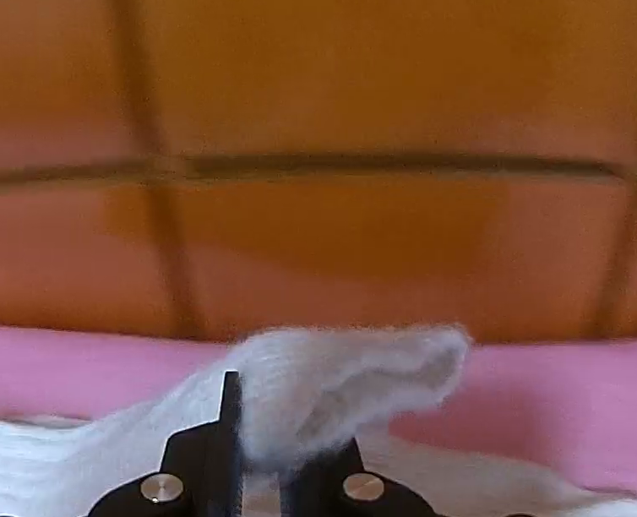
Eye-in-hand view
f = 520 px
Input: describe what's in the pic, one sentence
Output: A black gripper is pinching a fold of soft white fabric over a pink surface, with orange-brown tiles behind it.
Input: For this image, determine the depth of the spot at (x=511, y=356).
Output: 0.376 metres
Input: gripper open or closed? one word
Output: Closed
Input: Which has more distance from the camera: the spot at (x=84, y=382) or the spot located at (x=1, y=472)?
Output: the spot at (x=84, y=382)
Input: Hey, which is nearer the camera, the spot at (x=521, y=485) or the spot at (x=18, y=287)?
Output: the spot at (x=521, y=485)
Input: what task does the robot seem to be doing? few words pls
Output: handling white fabric
